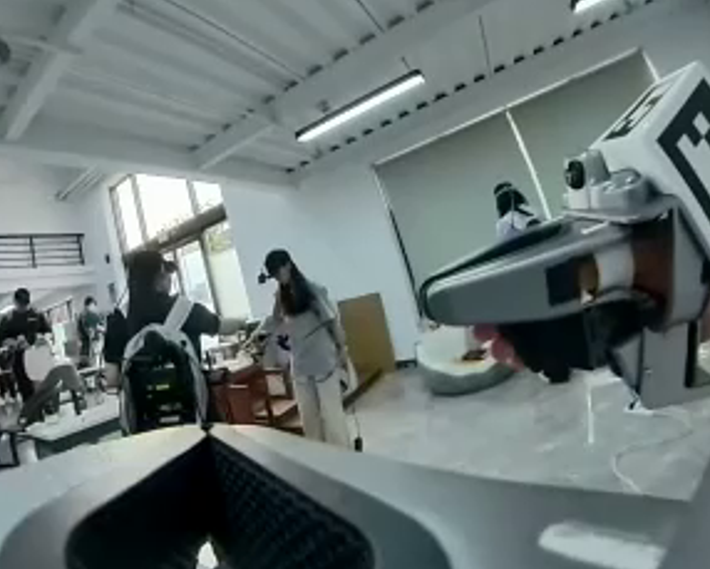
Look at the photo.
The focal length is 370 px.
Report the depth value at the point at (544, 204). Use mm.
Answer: 4448
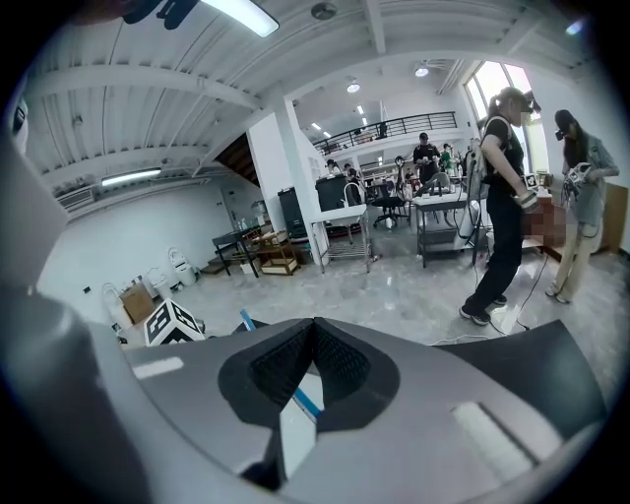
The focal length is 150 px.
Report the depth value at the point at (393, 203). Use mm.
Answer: 2305
